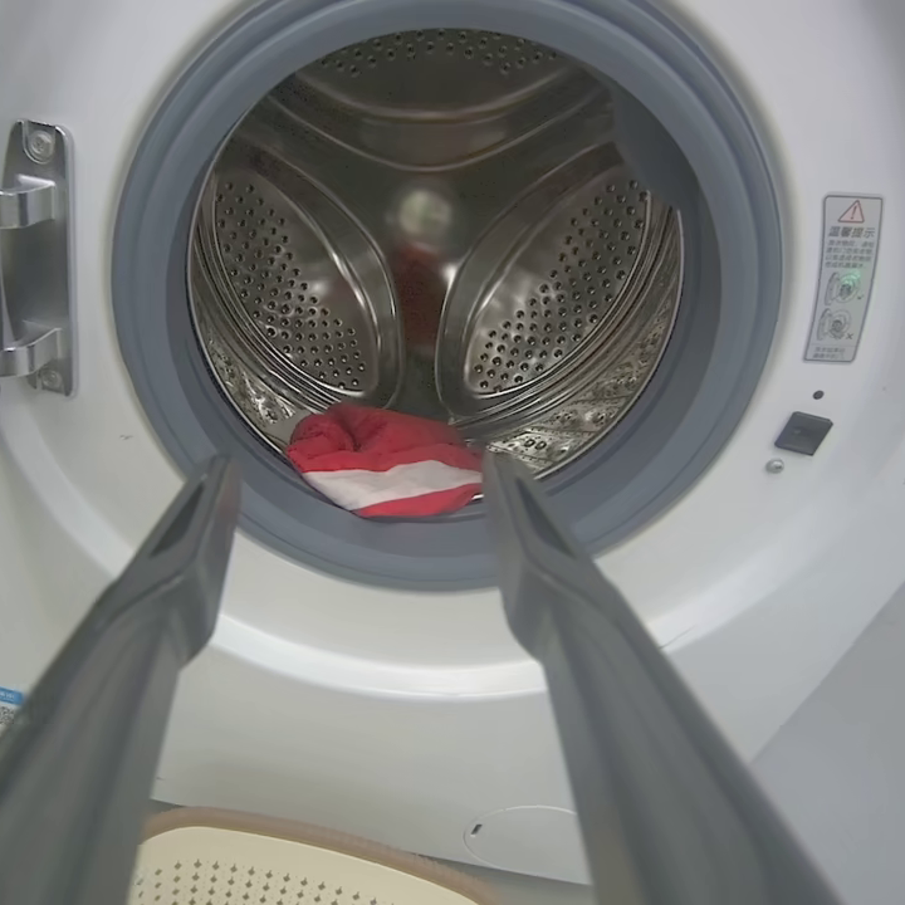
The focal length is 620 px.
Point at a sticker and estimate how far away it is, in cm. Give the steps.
Position in the image: (854, 211)
Edges: (833, 361), (854, 196)
Apparent span = √((854 - 833)² + (361 - 196)²) = 166 px
Actual span ≈ 8.0 cm
Depth = focal length · actual span / apparent span = 620 · 8.0 / 166 = 29.9 cm
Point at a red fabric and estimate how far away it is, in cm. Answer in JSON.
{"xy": [351, 450], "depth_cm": 47.5}
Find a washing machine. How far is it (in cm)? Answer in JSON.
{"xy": [724, 243], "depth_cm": 28.8}
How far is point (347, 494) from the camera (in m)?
0.446
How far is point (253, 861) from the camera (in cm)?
42.9
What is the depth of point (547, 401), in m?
0.731
